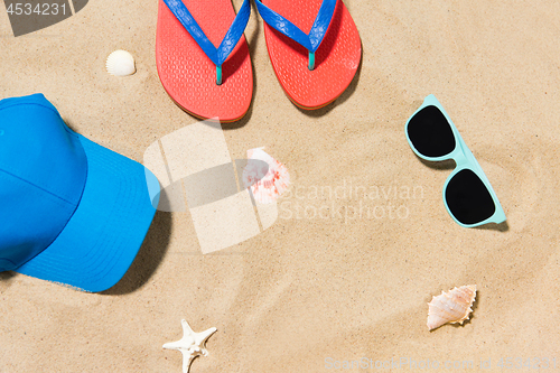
Question: The cap brim: less than 80cm from camera?
(1) Yes
(2) No
Answer: 1

Question: From this vantage point, how far off is the sunglasses dark lens @ (468, 198)?
(1) 74.6cm
(2) 23.2cm
(3) 133.7cm
(4) 41.7cm
Answer: 4

Question: Estimate the distance between the camera and the sunglasses frame.
(1) 58.9cm
(2) 41.6cm
Answer: 2

